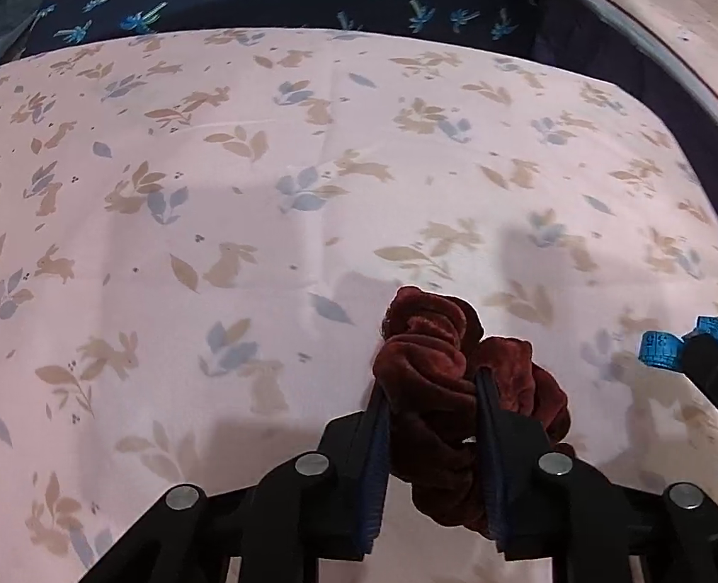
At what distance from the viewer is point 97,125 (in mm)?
221

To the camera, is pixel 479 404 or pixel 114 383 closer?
pixel 479 404

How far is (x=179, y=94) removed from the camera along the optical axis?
0.767 feet

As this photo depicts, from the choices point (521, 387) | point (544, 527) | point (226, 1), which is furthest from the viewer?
point (226, 1)

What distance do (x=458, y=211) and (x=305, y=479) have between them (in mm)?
166

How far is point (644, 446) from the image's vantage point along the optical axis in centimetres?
15.6

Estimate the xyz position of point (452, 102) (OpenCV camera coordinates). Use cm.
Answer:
(5.5, -11.9, 25.0)

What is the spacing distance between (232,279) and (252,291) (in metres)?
0.011

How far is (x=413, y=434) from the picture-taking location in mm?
99

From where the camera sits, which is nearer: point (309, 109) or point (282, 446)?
point (282, 446)

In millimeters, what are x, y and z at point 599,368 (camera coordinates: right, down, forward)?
(107, 37, 174)

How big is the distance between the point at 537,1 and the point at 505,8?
61 mm

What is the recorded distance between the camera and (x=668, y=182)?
238 mm

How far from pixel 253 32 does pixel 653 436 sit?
35.7 centimetres

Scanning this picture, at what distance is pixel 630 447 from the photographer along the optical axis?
156 mm

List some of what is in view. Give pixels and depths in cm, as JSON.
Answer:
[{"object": "dark red velvet scrunchie", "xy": [431, 332], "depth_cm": 11.6}, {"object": "tape measure", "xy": [657, 348], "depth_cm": 13.9}, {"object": "pink rabbit-print cloth", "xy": [289, 204], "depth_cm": 20.3}]

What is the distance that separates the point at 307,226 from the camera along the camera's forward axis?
198mm

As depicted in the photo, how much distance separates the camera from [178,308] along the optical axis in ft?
0.566
